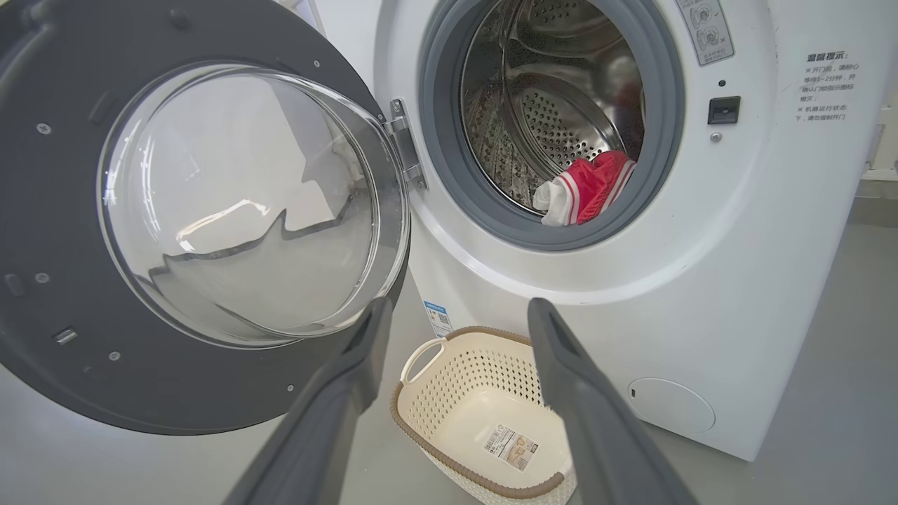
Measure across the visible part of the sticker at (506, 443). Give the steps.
True size: about 6.9 cm
Edge pixels: (491, 434), (531, 458)
Apparent size = sqrt((531 - 491)^2 + (458 - 434)^2) = 47 px
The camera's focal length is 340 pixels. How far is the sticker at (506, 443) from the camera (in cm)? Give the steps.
Depth = focal length * true size / apparent size = 340 * 6.9 / 47 = 49.9 cm
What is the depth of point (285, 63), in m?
0.35
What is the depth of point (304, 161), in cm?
39.3
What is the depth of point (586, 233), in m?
0.42
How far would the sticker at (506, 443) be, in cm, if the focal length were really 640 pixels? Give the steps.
Depth = focal length * true size / apparent size = 640 * 6.9 / 47 = 94.0 cm
